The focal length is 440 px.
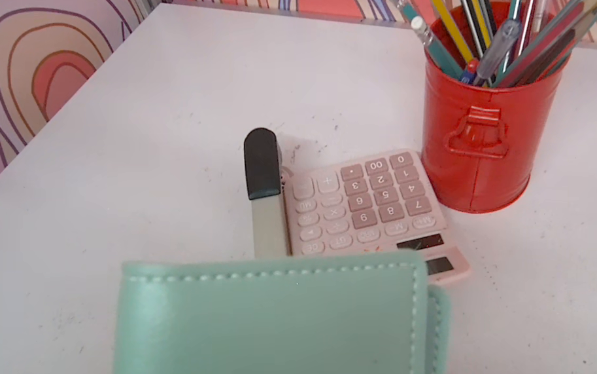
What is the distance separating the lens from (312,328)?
90mm

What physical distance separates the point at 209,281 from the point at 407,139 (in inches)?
13.92

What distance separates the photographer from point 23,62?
1.856ft

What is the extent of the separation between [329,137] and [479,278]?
0.19 m

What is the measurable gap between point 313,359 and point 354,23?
51.2cm

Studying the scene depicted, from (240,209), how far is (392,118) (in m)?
0.17

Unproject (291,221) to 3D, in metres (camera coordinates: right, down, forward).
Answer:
(-0.005, 0.028, 0.352)

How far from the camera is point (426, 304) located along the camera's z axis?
9.4 centimetres

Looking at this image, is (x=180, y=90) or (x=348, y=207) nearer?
(x=348, y=207)

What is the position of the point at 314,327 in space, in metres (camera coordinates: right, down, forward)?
(0.004, 0.028, 0.090)

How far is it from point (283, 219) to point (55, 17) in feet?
1.45

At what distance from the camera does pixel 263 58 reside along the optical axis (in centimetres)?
54.2

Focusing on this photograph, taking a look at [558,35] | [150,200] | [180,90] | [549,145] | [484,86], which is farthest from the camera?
[180,90]

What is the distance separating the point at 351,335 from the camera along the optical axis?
9.1 centimetres

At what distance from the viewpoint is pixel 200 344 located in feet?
0.28

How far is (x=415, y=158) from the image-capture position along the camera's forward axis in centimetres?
37.1

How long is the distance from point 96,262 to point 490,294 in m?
0.33

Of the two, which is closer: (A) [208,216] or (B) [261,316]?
(B) [261,316]

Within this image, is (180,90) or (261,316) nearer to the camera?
(261,316)

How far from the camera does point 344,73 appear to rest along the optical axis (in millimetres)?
496

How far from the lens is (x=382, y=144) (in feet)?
1.37

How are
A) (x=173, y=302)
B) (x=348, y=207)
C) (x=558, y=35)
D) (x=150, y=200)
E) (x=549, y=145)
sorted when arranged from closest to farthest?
(x=173, y=302)
(x=558, y=35)
(x=348, y=207)
(x=549, y=145)
(x=150, y=200)

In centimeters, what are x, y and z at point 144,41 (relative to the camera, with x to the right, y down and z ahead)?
(-19.7, -17.2, 61.7)
